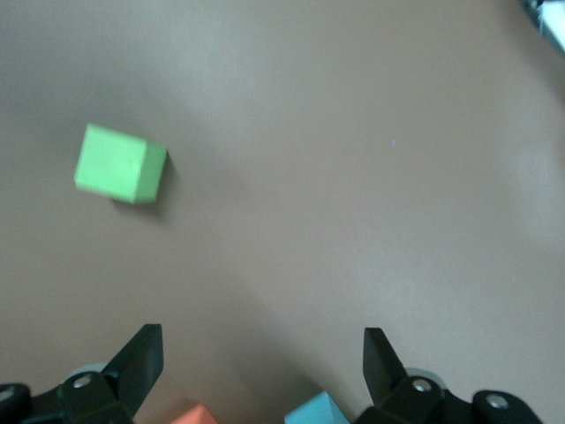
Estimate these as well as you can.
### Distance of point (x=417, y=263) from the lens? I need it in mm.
406 mm

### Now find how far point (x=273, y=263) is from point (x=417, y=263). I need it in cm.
17.1 cm

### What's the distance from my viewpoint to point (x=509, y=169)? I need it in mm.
401 mm

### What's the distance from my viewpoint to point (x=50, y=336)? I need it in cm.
40.3 cm

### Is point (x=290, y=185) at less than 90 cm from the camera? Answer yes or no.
Yes

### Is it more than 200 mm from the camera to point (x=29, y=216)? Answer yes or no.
Yes

